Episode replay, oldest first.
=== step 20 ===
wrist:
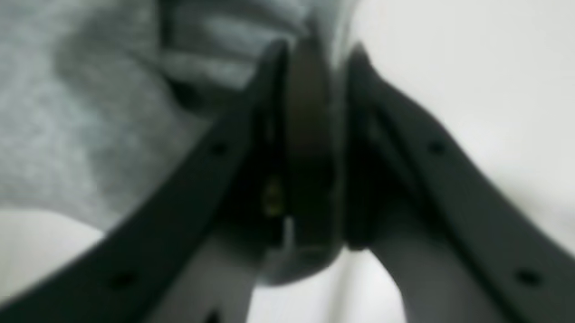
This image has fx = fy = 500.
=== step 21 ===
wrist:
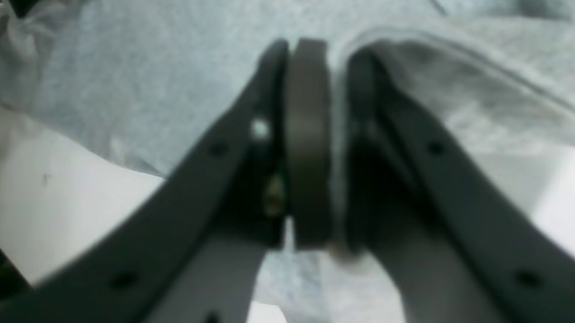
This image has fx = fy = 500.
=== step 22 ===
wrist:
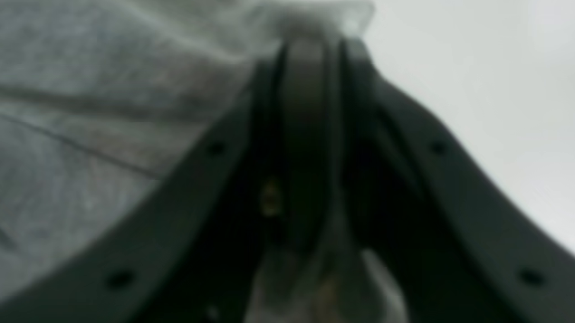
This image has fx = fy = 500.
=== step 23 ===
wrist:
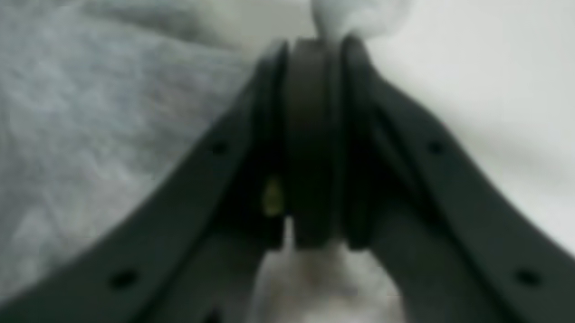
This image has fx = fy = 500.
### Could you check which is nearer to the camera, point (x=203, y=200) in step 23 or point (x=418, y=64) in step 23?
Looks like point (x=203, y=200) in step 23.

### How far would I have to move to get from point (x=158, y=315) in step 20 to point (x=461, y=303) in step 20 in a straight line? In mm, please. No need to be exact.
Somewhere around 37 mm.

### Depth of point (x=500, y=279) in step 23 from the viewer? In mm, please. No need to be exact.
About 57 mm.

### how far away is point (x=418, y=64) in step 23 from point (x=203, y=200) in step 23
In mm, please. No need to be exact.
~122 mm

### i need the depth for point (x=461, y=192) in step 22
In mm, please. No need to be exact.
About 72 mm.

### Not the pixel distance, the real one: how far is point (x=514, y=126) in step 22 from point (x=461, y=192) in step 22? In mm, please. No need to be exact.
That's roughly 146 mm.

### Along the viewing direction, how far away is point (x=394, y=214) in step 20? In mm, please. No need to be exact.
About 88 mm from the camera.

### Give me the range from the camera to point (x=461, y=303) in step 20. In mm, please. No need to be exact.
The camera is 65 mm from point (x=461, y=303) in step 20.

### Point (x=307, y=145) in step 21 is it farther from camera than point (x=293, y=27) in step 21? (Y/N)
N.

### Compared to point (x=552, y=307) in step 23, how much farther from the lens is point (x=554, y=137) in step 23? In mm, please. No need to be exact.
The gap is 110 mm.

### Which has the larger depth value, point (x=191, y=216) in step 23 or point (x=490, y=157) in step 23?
I'd go with point (x=490, y=157) in step 23.

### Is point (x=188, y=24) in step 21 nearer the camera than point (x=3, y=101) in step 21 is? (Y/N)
Y.

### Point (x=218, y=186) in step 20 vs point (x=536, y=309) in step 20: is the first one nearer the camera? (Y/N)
N.

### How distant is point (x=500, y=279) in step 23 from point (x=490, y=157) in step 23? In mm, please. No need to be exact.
roughly 123 mm

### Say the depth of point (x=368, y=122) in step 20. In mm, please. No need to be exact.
Estimated at 94 mm.

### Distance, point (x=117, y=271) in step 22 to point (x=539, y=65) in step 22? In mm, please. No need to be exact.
approx 190 mm

